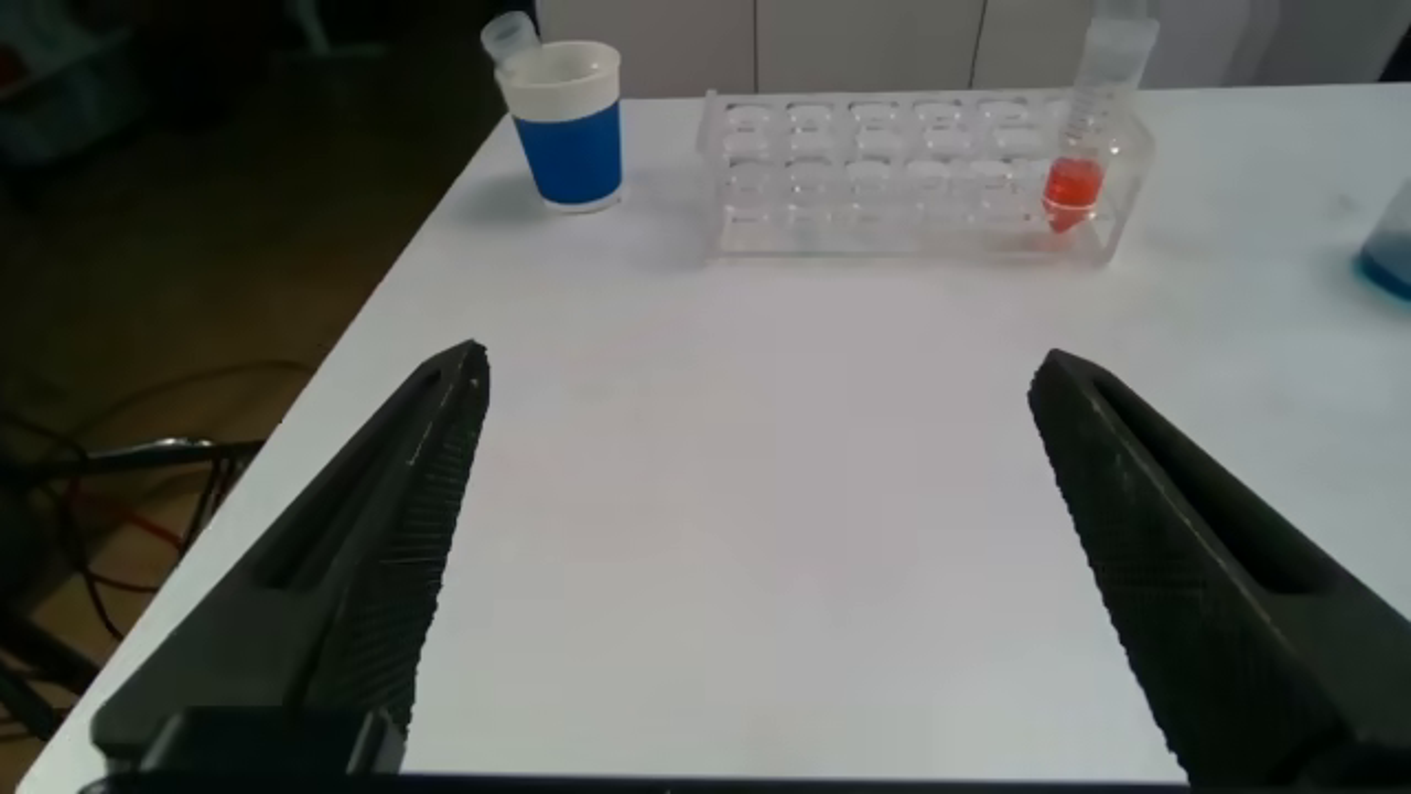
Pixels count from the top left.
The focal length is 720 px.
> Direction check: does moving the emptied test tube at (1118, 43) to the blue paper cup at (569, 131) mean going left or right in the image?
left
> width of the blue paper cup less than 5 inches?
Yes.
